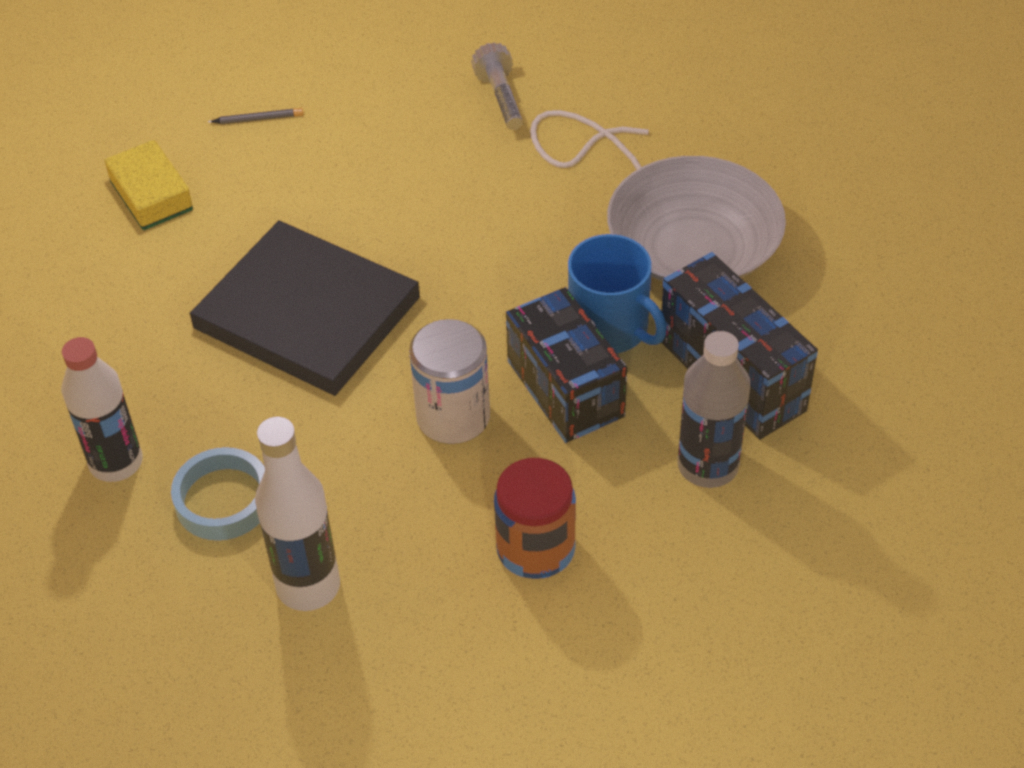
What distance separates the box at <306, 306> from the camera (feet)?
Answer:
approximately 5.8ft
What distance is pixel <105, 371> from the camera at (feet)?
Answer:
approximately 5.2ft
Is the bottle at <99, 413> out past 3.2ft from the camera?
Answer:
yes
distance from camera to pixel <543, 497> (feet)?
Answer:
approximately 5.0ft
Which has the larger distance to the camera, pixel <834, 37> or pixel <325, 546>?
Answer:
pixel <834, 37>
Can you measure pixel <543, 497> to pixel <325, 546> (feet)?
Answer:
approximately 0.7ft
